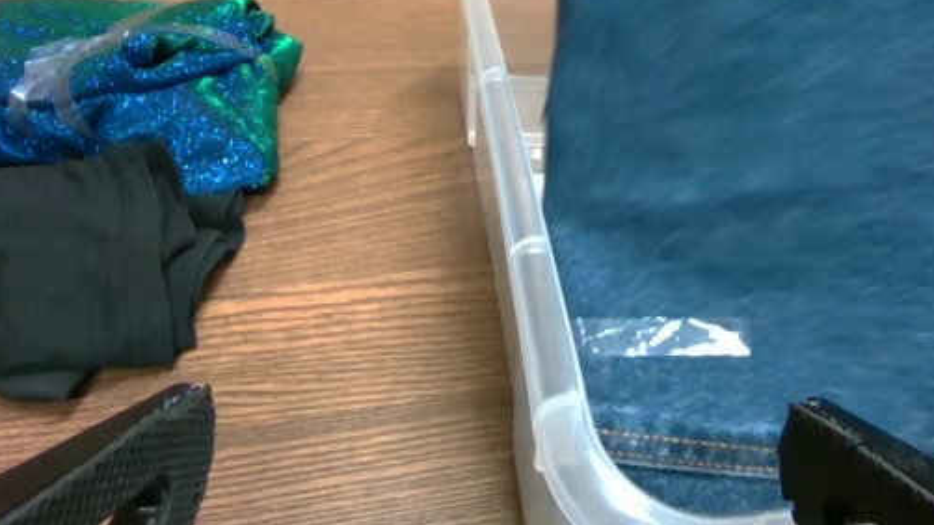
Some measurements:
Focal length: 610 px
- Determine the axial distance between the fingertips and the black garment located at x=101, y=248.
- 15.4 centimetres.
- Which way is the black garment, left or right of the gripper jaws?
- Left.
